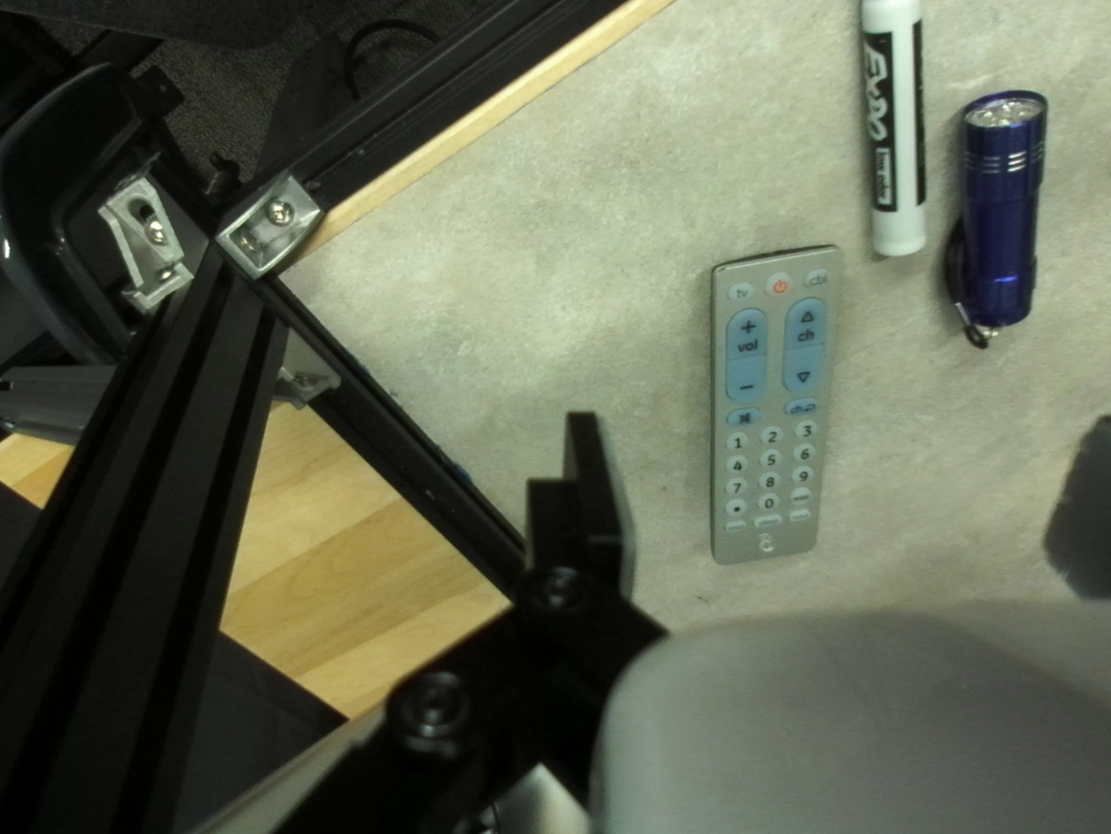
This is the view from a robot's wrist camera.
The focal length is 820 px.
To grasp the remote control, the gripper must open about 0.047 meters.
As the crow flies, the marker at <903, 50> to the flashlight at <990, 253> is 0.090 meters.
Physically, the flashlight at <990, 253> is about 0.098 meters in length.
From where the picture was taken, the flashlight at <990, 253> is about 0.308 meters away.
The remote control appears at a camera distance of 0.308 meters.
